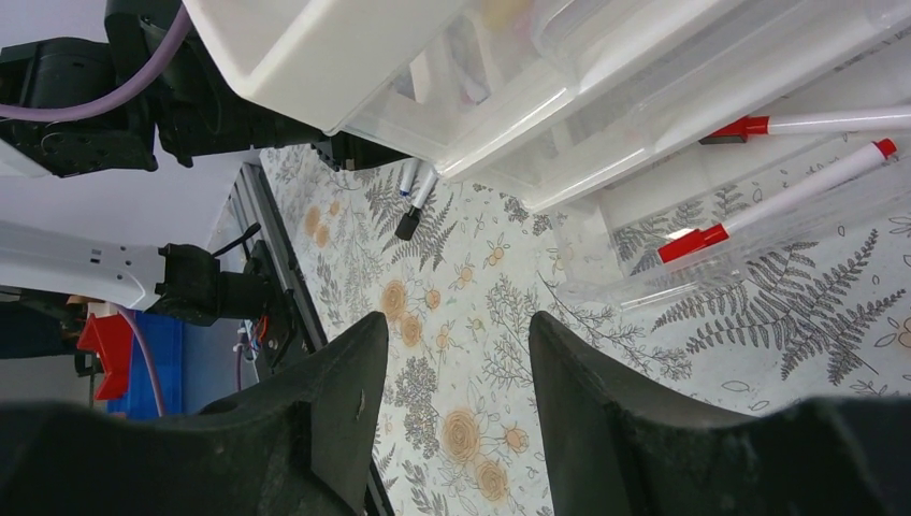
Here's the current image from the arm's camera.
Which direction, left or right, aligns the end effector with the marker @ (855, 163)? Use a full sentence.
From the hand's current position, the marker @ (855, 163) is to the right.
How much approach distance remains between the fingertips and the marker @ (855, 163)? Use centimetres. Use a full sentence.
Along the tool axis, the marker @ (855, 163) sits beyond the tool tip by 8.8 cm.
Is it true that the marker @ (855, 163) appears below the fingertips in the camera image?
No.
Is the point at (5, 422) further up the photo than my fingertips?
No.
